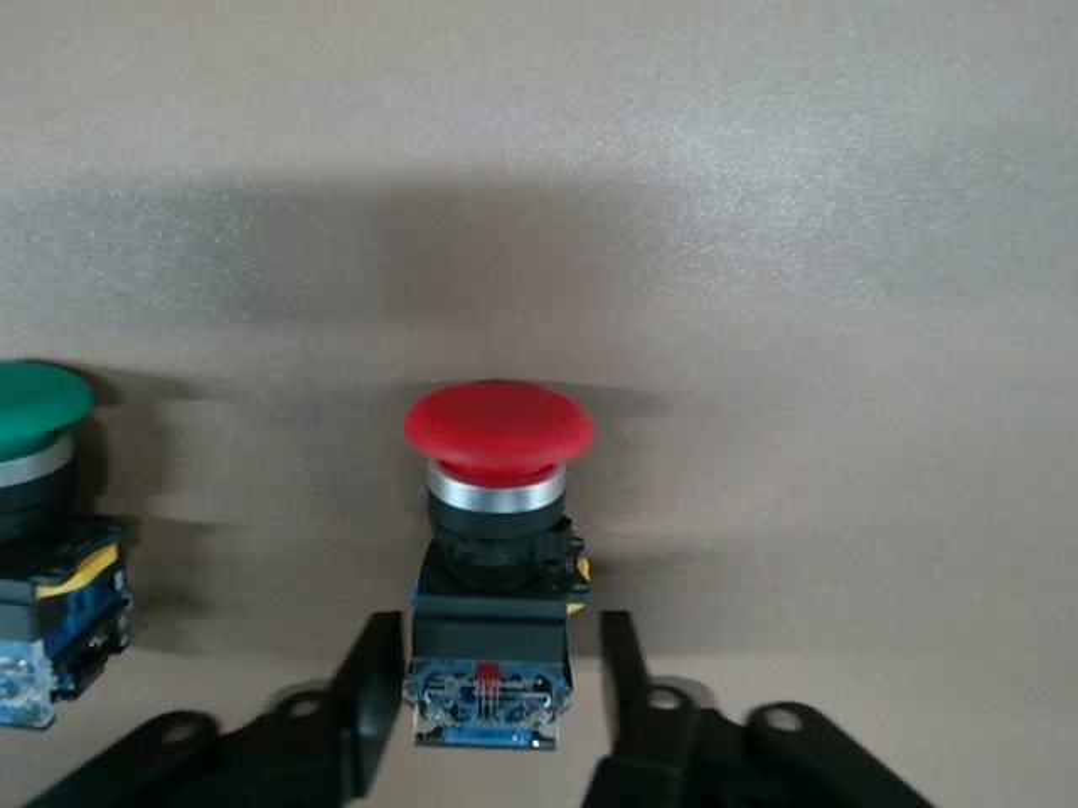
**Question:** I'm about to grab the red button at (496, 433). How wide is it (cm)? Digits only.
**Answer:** 3.8

